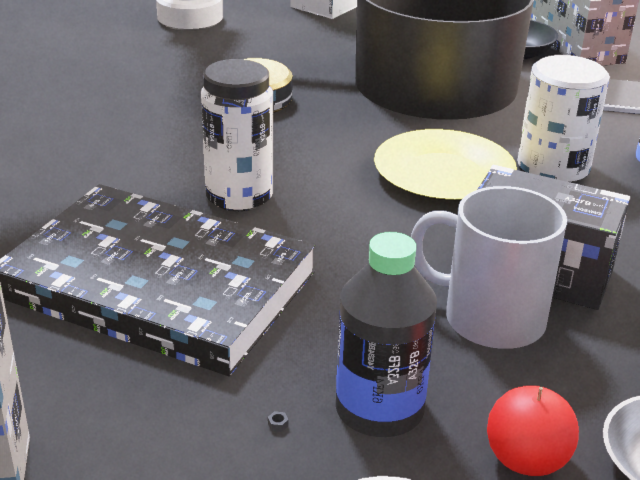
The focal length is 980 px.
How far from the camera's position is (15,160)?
1.00 m

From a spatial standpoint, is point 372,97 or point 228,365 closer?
point 228,365

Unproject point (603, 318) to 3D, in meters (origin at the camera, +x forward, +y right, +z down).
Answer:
(0.805, 0.232, 0.064)

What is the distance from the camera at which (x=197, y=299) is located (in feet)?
2.51

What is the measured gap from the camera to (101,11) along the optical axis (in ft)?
4.42

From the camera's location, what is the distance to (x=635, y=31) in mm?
1336

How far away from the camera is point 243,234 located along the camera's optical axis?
33.21 inches

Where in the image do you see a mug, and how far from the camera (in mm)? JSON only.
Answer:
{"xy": [499, 270], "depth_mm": 730}

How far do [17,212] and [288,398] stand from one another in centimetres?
35.6

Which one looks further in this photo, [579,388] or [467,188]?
[467,188]

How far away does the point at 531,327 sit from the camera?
76.4 centimetres

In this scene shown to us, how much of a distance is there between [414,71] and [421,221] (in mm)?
341

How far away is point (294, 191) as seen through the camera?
0.96 meters

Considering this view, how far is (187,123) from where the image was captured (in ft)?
3.53

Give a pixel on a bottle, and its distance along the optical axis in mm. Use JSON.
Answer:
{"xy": [385, 341], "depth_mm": 638}

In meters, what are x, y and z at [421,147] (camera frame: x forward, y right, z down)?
(1.026, 0.106, -0.097)

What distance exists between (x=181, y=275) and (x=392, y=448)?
229 millimetres

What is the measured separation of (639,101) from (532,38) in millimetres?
202

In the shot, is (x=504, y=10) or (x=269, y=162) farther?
(x=504, y=10)
